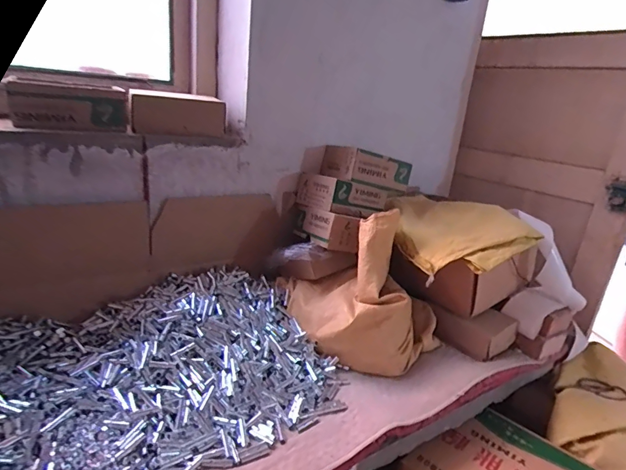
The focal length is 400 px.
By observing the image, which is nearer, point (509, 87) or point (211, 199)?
point (211, 199)

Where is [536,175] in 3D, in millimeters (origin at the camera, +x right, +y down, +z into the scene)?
(650, -173, 1170)

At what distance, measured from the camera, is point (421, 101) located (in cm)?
119.1

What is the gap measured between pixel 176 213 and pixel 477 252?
2.021 ft

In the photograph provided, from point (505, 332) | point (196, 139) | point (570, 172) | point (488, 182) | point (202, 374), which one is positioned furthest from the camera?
point (488, 182)

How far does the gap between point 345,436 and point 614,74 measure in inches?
42.66

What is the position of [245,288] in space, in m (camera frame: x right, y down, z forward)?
(-0.142, 0.112, 0.846)

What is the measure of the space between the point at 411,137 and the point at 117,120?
0.822 m

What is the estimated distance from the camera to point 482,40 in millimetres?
1220

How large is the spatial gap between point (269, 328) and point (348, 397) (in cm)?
19.8

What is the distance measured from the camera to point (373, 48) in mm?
1051

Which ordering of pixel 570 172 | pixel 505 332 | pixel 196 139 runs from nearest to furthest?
pixel 196 139 < pixel 505 332 < pixel 570 172

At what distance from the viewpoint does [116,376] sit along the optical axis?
64.8 centimetres

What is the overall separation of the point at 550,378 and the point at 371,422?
22.60 inches

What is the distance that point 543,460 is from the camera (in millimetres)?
760

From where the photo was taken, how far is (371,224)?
80.1cm

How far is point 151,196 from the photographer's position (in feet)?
2.557

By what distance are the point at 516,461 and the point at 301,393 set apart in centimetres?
42.8

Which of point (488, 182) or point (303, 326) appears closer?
point (303, 326)

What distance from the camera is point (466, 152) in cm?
127.8

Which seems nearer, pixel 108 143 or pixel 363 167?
pixel 108 143

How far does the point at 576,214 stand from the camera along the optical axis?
1.103 metres

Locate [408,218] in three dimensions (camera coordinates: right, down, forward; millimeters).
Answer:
(236, -41, 993)
